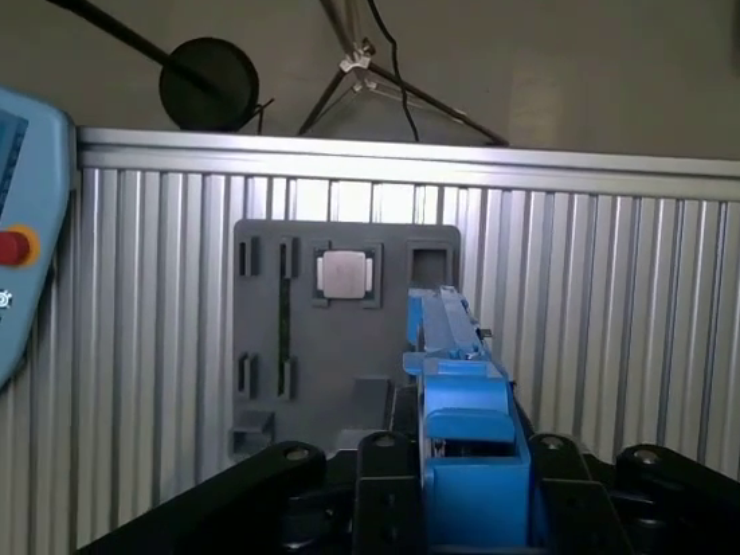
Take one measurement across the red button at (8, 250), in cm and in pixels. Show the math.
Real size ≈ 2.8 cm
Edge pixels: (8, 231), (8, 265)
Size in the image = 265 − 231 = 34 px
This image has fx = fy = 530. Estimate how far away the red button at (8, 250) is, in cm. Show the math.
Depth = focal length × real size ÷ size in the image = 530 × 2.8 ÷ 34 = 43.6 cm
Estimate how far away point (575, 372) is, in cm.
49.9
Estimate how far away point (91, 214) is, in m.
0.491
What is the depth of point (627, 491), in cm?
11.1
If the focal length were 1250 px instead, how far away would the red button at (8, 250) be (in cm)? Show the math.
Depth = focal length × real size ÷ size in the image = 1250 × 2.8 ÷ 34 = 102.9 cm
